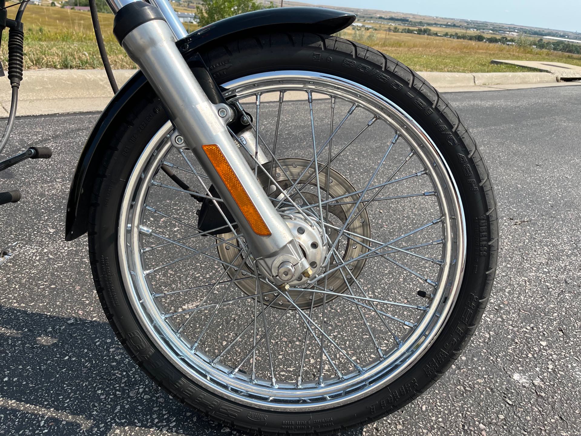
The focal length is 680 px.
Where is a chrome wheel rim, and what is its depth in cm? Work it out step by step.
Location: (364, 299)
Edge pixels: (143, 327), (459, 199)
Size in the image = √((459 - 143)² + (327 - 199)²) = 341 px
Real size ≈ 59.3 cm
Depth = focal length × real size / size in the image = 680 × 59.3 / 341 = 118.3 cm
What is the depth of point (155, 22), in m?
0.956
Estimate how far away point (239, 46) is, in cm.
101.0
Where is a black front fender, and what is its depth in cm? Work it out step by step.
Location: (188, 49)
Edge pixels: (67, 205), (318, 7)
Size in the image = √((318 - 67)² + (205 - 7)²) = 320 px
Real size ≈ 47.7 cm
Depth = focal length × real size / size in the image = 680 × 47.7 / 320 = 101.4 cm
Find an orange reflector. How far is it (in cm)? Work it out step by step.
Location: (236, 190)
Edge pixels: (208, 145), (265, 235)
Size in the image = √((265 - 208)² + (235 - 145)²) = 107 px
Real size ≈ 15.6 cm
Depth = focal length × real size / size in the image = 680 × 15.6 / 107 = 99.1 cm
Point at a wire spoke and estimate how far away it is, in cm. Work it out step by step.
Location: (361, 197)
Edge pixels: (323, 263), (398, 133)
Size in the image = √((398 - 323)² + (263 - 133)²) = 150 px
Real size ≈ 24.8 cm
Depth = focal length × real size / size in the image = 680 × 24.8 / 150 = 112.4 cm
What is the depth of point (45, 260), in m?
1.622
